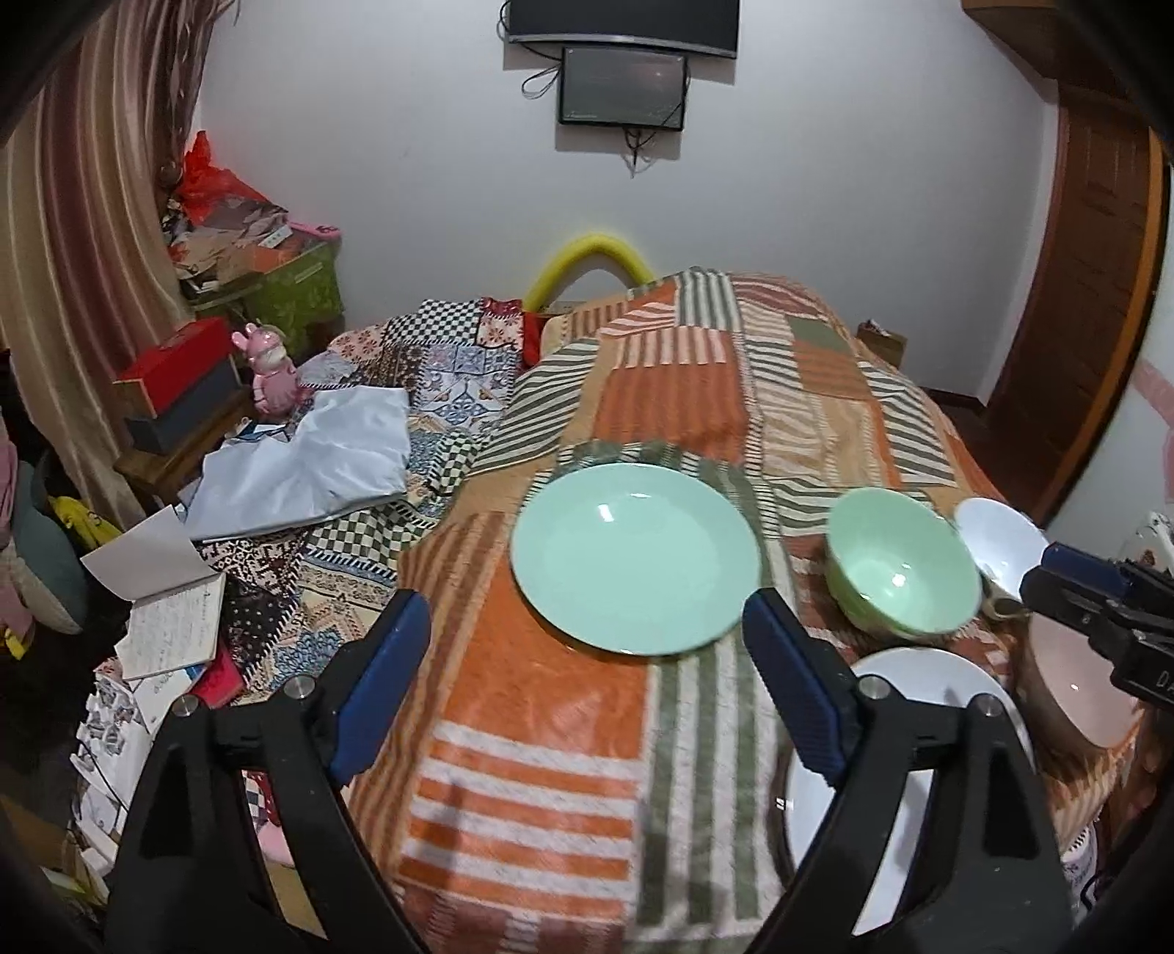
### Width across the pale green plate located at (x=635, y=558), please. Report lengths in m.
Something like 0.186 m.

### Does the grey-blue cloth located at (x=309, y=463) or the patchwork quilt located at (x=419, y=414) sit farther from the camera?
The patchwork quilt is farther.

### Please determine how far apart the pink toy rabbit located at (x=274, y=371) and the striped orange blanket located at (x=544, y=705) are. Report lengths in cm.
Just about 87.8 cm.

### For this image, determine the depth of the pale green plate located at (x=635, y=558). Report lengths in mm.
Around 333 mm.

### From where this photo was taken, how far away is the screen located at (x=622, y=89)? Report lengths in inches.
Approximately 40.1 in.

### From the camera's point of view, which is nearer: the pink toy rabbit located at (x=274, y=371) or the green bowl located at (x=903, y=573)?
The green bowl is nearer.

